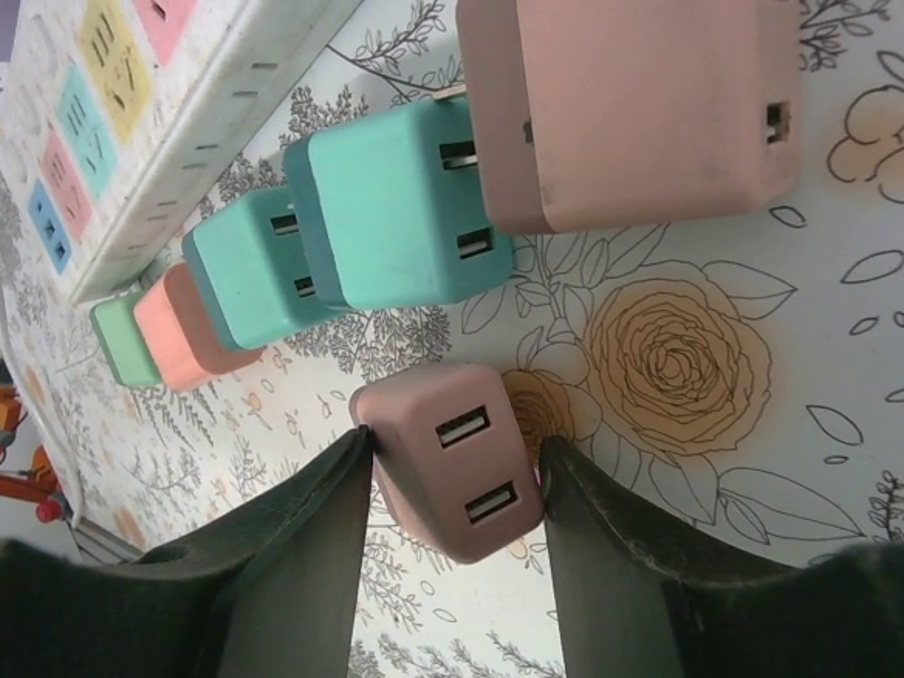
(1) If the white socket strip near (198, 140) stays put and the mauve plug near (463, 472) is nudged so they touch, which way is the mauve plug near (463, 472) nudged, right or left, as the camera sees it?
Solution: Left
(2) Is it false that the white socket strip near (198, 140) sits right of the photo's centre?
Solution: Yes
